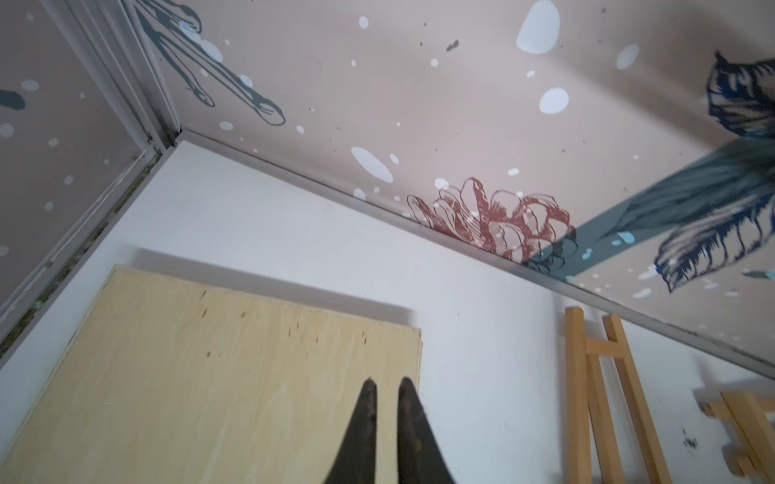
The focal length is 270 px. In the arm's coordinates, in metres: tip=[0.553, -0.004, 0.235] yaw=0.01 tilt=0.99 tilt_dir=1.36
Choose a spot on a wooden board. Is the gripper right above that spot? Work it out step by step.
Wooden board: at (206, 384)
Going straight down, the gripper lands at: (319, 390)
Offset right in the image ≈ -0.097 m
Offset up in the image ≈ 0.004 m
Image right, in the arm's axes = (cos(yaw), sin(yaw)) = (cos(0.01), sin(0.01)) = (1.000, 0.010)
Image up, in the arm's axes = (-sin(yaw), cos(yaw)) = (-0.010, 1.000)
Move = offset right × image right + offset up × image up = -0.097 × (1.000, 0.010) + 0.004 × (-0.010, 1.000) = (-0.097, 0.003) m
New position = tip + move = (0.553, -0.004) + (-0.097, 0.003) = (0.456, -0.001) m
Length of the move = √((-0.097)² + 0.003²) = 0.097 m
Lined up (within 0.02 m)? 0.097 ≥ 0.02, so no
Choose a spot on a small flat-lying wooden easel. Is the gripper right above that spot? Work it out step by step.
Small flat-lying wooden easel: at (587, 399)
Going straight down, the gripper lands at: (319, 390)
Offset right in the image ≈ 0.349 m
Offset up in the image ≈ -0.010 m
Image right, in the arm's axes = (cos(yaw), sin(yaw)) = (cos(0.01), sin(0.01)) = (1.000, 0.010)
Image up, in the arm's axes = (-sin(yaw), cos(yaw)) = (-0.010, 1.000)
Move = offset right × image right + offset up × image up = 0.349 × (1.000, 0.010) + (-0.010) × (-0.010, 1.000) = (0.349, -0.007) m
New position = tip + move = (0.553, -0.004) + (0.349, -0.007) = (0.902, -0.011) m
Length of the move = √(0.349² + (-0.007)²) = 0.349 m
Lined up (within 0.02 m)? 0.349 ≥ 0.02, so no
